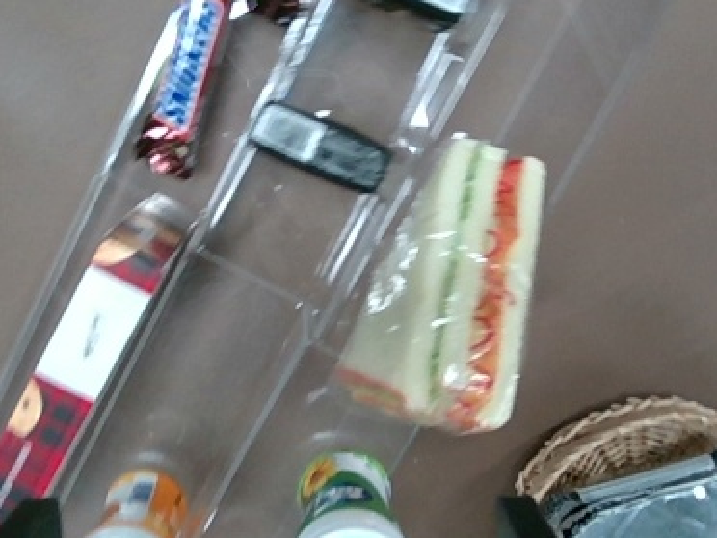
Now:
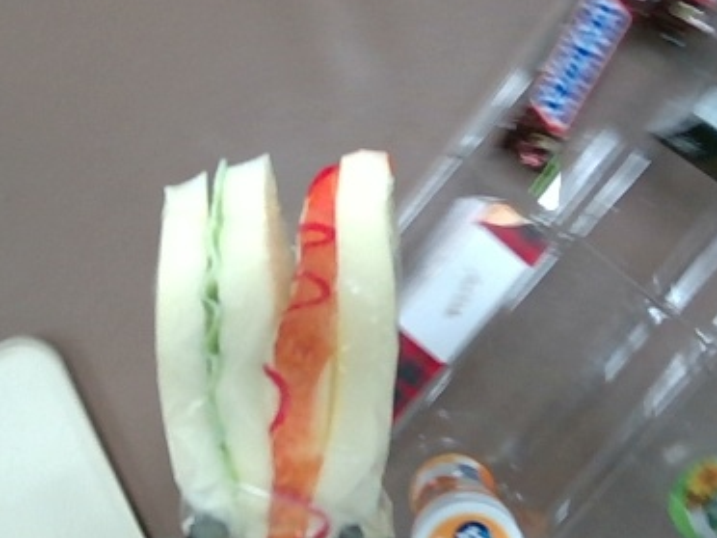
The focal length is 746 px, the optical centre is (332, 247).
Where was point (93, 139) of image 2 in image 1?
out of view
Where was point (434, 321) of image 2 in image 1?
[75, 363]
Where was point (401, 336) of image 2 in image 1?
[47, 383]
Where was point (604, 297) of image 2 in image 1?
[289, 277]
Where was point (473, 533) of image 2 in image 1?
out of view
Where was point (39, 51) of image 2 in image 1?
out of view
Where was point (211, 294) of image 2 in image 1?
out of view
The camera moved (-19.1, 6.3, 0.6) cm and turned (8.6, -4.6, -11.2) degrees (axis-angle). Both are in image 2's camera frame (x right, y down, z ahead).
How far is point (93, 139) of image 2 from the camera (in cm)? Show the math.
Match in image 1: out of view, so can't triangulate
Estimated depth: about 55.0 cm
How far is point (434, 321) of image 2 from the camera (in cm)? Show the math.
Match in image 1: (75, 363)
Lens distortion: small
Without the rotation = (75, 363) rotated by (-8.6, 4.6, 11.2) degrees = (105, 429)
Parallax in x = 105 - 434 = -329 px
Pixels from centre = 105 - 332 = -227 px
Depth = (focal length * move right - pixels from centre * move ahead) / parallax = (746 * (-19.1) - (-227) * 0.6) / (-329) = (-14248.6 - (-136.2)) / (-329) = -14112.4 / (-329) = 42.9 cm
